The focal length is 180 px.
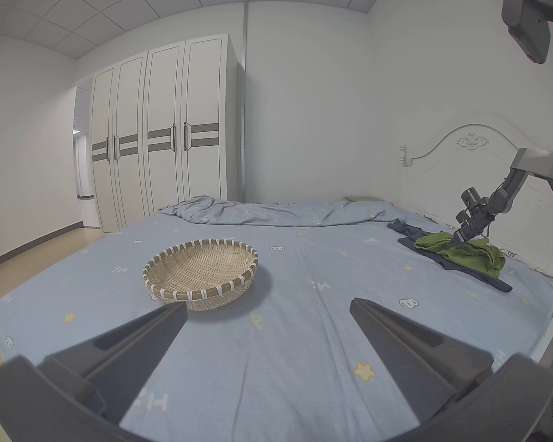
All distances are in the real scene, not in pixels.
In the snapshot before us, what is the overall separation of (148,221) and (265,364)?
1.083 m

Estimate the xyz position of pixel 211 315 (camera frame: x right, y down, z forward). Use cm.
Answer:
(-13.3, 19.6, 33.1)

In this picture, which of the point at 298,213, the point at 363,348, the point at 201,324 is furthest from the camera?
the point at 298,213

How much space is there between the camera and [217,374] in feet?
0.692

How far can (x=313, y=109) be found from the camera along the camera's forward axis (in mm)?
1712

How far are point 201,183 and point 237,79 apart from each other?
3.895ft

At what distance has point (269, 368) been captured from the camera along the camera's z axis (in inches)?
9.04

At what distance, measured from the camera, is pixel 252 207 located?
1065 millimetres

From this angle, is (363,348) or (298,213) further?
(298,213)

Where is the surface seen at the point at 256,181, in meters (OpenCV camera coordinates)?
(-0.221, -0.434, 1.916)

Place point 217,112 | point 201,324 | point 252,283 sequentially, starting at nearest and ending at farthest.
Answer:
point 201,324
point 252,283
point 217,112

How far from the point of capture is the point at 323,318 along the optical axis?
13.27 inches

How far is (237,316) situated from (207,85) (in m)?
1.621

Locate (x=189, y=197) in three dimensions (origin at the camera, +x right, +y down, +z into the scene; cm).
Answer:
(-74.2, -20.3, 142.4)

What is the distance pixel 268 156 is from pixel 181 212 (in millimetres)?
1152

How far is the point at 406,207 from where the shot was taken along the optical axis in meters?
1.335

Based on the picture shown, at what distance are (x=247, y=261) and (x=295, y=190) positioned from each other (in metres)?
1.571

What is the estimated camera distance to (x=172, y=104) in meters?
1.204

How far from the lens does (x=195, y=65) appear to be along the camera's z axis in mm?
1112

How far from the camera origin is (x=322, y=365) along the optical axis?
233mm

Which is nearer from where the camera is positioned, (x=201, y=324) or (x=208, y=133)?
(x=201, y=324)

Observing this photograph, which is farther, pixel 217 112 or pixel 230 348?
pixel 217 112

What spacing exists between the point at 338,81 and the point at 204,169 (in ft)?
5.643
